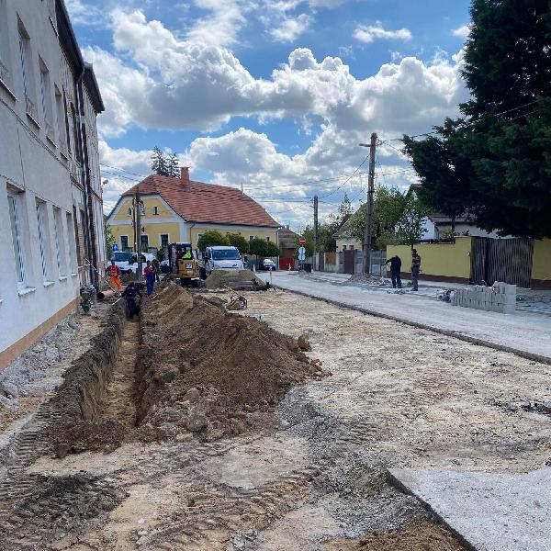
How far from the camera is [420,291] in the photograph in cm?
1888

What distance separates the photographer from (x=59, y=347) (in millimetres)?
8383

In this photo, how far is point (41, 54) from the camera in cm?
1033

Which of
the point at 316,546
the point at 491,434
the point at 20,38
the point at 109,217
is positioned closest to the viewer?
the point at 316,546

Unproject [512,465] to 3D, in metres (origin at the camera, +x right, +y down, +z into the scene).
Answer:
(2.00, 1.59, 3.82)

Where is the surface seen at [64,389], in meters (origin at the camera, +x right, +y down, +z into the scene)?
(-2.78, 1.51, 5.99)

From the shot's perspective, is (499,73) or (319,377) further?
(499,73)

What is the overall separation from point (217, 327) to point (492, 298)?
8.41 metres

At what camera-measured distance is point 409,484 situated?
335 cm

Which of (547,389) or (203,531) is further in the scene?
(547,389)

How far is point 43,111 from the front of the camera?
10.8 metres

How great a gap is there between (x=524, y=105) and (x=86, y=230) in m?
16.5

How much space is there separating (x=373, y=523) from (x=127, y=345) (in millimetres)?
9305

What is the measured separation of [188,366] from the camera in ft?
24.3

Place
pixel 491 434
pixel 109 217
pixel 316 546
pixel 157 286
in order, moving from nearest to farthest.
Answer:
pixel 316 546, pixel 491 434, pixel 157 286, pixel 109 217

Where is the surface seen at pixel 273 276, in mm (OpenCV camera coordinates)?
(-168, 101, 33250)

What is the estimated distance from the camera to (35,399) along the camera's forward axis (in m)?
5.82

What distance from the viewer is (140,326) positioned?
13.2 m

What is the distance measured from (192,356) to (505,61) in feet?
48.9

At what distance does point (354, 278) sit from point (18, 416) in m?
21.5

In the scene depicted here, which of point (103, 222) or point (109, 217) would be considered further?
point (109, 217)

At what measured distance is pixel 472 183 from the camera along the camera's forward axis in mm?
16203

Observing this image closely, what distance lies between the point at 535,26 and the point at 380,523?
57.7ft
